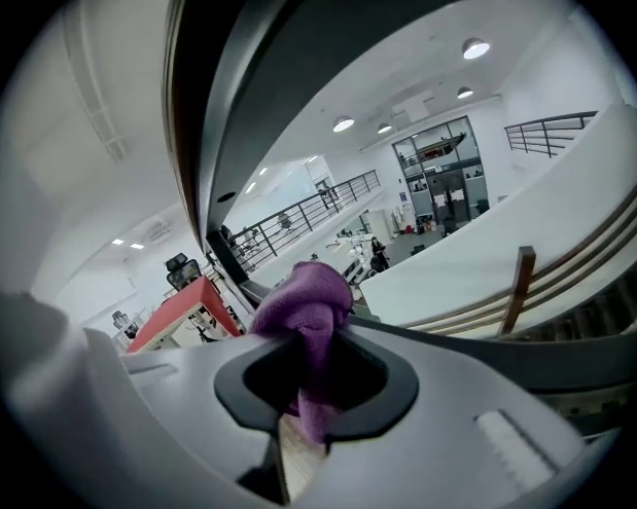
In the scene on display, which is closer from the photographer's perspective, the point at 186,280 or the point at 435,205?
the point at 186,280

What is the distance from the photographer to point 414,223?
21.110 ft

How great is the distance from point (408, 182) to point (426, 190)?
0.893m

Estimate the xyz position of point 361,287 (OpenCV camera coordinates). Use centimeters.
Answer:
(70.9, 54.6, 247.3)

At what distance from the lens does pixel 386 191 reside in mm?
6549

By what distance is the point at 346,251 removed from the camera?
503.7 centimetres

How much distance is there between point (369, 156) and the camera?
611.6cm

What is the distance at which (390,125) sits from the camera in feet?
12.706

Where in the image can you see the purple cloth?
(309, 298)

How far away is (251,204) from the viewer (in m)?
7.570

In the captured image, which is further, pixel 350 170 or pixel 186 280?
pixel 350 170

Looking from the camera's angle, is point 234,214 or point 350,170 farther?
point 234,214

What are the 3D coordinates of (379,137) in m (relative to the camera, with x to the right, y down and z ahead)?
(2.565, -4.945, 5.284)

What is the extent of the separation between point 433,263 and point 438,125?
646.2 centimetres

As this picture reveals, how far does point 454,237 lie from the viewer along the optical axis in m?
1.168

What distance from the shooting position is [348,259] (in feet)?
16.525

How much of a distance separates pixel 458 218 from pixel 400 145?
399.7cm

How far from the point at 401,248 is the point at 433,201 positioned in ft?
8.442
